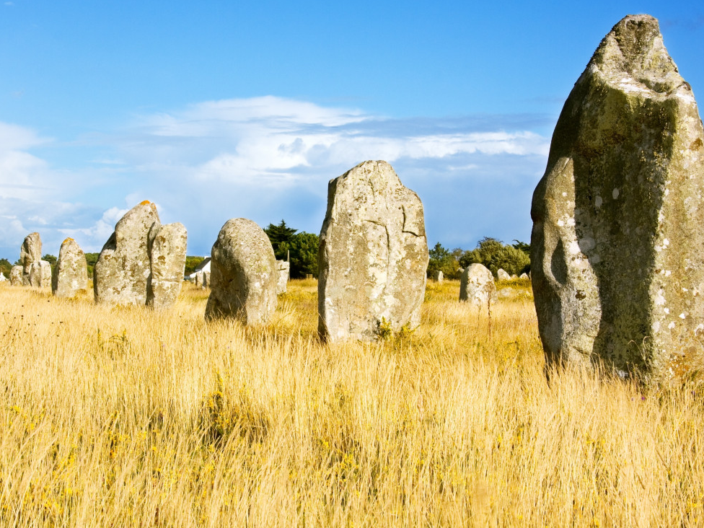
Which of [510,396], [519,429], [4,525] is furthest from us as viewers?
[510,396]

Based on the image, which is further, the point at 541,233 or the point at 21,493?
the point at 541,233

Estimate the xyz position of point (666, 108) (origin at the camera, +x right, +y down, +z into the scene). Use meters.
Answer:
(2.83, -1.40, 5.91)

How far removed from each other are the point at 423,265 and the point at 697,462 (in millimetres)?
5335

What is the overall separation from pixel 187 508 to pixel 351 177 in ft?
20.1

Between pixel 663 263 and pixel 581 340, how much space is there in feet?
3.27

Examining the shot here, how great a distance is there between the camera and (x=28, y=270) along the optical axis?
28.9m

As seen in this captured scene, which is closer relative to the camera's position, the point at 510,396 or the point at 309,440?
the point at 309,440

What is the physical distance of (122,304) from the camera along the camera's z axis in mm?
15490

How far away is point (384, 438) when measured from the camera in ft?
14.5

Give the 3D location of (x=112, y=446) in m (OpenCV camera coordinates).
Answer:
(-1.73, 1.31, 4.57)

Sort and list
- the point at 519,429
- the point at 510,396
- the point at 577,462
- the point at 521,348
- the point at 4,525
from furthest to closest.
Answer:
1. the point at 521,348
2. the point at 510,396
3. the point at 519,429
4. the point at 577,462
5. the point at 4,525

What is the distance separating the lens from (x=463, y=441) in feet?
14.5

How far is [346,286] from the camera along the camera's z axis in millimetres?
8849

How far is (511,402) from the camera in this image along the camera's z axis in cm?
547

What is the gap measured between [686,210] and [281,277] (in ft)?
65.2

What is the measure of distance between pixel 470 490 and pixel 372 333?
5.33m

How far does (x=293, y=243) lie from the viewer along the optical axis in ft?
146

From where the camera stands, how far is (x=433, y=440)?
444cm

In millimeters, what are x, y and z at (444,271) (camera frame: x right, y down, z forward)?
(6047, 492, 42421)

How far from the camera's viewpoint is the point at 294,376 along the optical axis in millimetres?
5940

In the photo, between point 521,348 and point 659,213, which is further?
point 521,348

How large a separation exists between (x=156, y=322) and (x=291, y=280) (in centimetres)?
2678
